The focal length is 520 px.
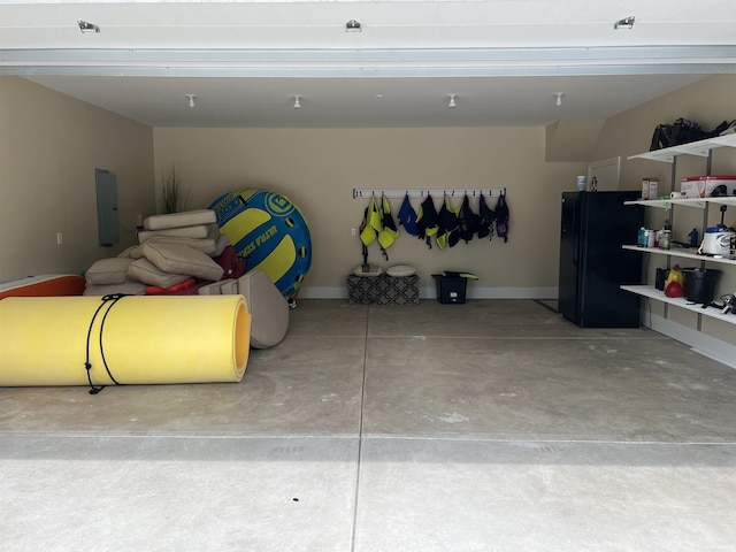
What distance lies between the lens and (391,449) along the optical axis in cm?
282

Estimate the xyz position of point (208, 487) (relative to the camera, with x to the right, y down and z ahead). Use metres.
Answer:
(-0.74, 0.98, 2.45)

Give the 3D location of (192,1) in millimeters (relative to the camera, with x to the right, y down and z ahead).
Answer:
(-835, -1306, 2500)

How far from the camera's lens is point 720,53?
10.3 feet

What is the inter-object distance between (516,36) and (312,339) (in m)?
3.28

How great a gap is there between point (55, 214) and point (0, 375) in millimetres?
1867

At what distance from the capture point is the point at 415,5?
259 centimetres

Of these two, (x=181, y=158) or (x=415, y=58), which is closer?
(x=415, y=58)

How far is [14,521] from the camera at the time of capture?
7.20 ft

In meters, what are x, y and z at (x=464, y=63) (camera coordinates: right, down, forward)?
(0.61, -1.36, 3.36)

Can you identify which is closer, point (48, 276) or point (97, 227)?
point (48, 276)

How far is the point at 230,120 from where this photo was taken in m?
6.66

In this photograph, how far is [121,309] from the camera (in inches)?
148

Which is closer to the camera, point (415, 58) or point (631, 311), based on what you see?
point (415, 58)

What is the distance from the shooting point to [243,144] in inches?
289

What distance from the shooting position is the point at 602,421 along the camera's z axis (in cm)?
316

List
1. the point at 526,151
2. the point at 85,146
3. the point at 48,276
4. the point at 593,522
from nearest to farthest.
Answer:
1. the point at 593,522
2. the point at 48,276
3. the point at 85,146
4. the point at 526,151

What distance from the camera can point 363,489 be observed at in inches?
95.6

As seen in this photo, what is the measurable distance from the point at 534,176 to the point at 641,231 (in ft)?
7.90

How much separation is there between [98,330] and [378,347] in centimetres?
235

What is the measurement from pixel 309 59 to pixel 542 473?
8.84 ft

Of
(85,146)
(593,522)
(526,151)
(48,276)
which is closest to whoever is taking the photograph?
(593,522)

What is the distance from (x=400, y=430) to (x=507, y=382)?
47.2 inches
